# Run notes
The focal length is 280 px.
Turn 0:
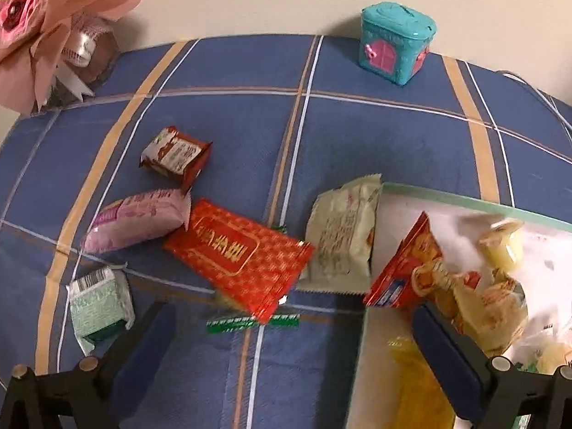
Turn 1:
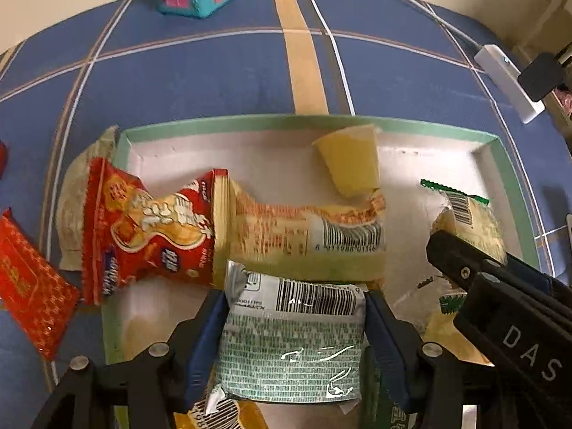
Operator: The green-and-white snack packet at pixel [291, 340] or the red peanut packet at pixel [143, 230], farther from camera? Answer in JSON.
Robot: {"result": "red peanut packet"}
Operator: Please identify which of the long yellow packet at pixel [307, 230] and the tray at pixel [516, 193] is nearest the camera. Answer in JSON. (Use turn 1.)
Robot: {"result": "long yellow packet"}
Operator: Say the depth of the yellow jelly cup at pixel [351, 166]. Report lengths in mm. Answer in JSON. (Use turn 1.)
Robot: {"result_mm": 162}
